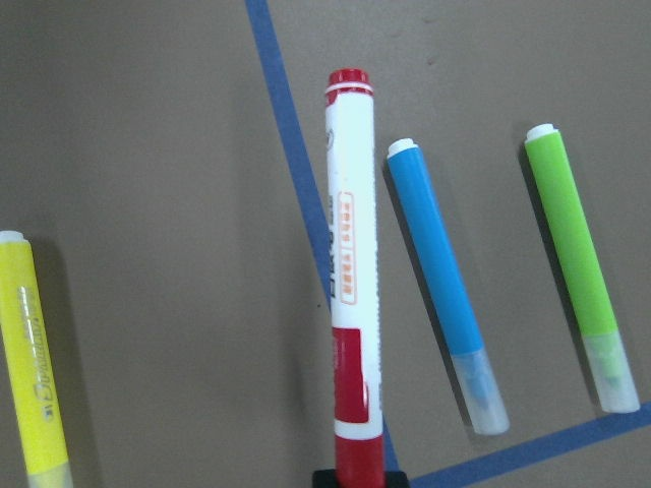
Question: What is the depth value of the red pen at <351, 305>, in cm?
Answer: Approx. 13.2 centimeters.

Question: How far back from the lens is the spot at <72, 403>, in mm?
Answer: Approx. 199 millimeters.

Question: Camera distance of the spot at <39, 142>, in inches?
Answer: Approx. 8.3 inches.

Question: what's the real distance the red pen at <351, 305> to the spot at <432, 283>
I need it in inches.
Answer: Approx. 3.3 inches.

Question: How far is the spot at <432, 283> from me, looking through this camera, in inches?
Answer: Approx. 8.1 inches.

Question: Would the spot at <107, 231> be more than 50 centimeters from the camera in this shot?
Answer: No.

